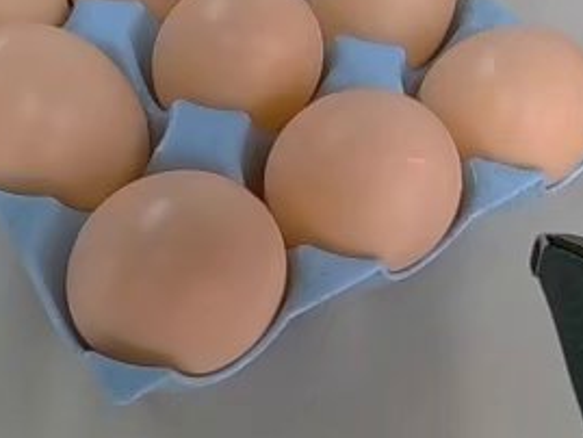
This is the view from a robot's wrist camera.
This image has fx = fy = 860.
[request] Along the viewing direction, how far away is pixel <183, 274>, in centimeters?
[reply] 15.2 centimeters
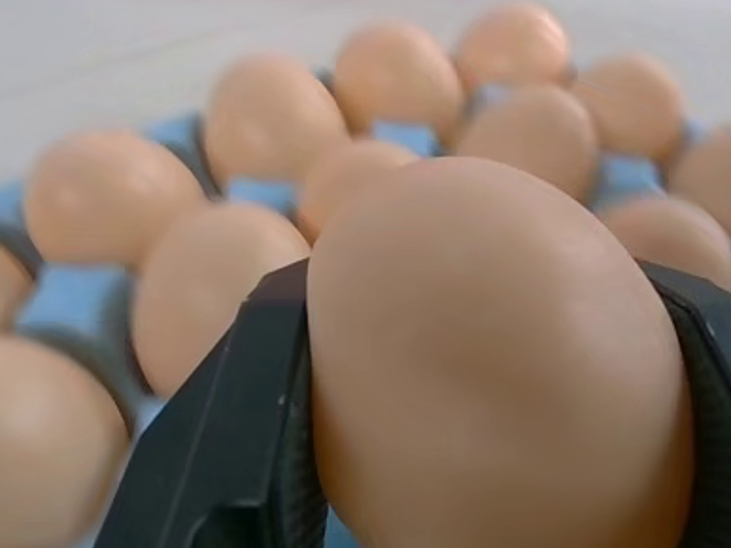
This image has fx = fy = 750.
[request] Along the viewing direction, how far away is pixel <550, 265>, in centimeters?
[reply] 7.1 centimeters
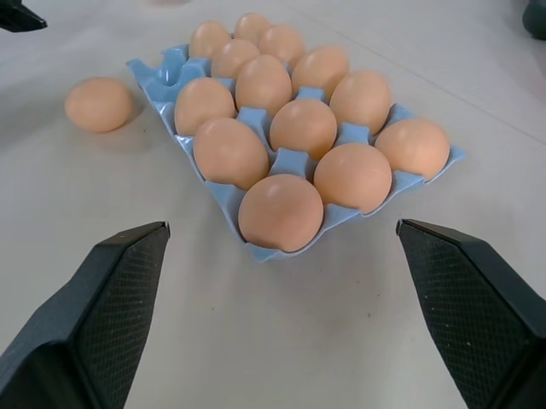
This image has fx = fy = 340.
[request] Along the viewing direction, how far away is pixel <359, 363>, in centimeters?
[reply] 14.3 centimeters
